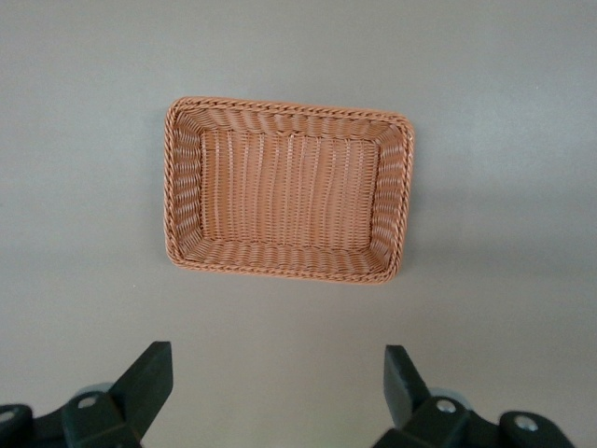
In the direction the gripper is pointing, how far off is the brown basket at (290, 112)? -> 34.6 cm.
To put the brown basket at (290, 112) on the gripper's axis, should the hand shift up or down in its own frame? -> Up.
